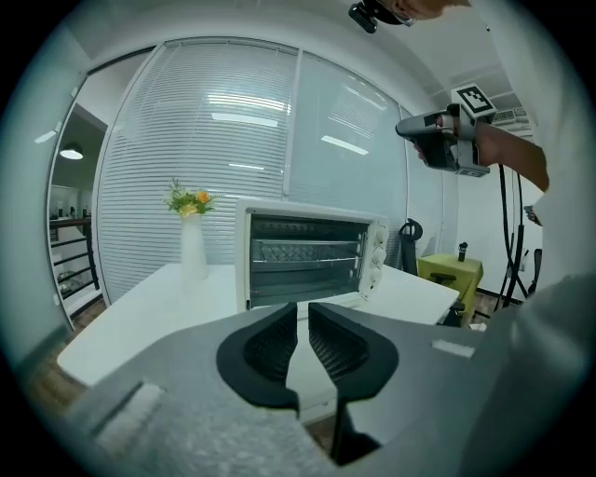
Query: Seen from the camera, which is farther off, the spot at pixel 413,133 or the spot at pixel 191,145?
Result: spot at pixel 191,145
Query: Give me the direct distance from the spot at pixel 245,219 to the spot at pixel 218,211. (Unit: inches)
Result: 18.0
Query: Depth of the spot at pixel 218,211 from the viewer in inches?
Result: 23.7
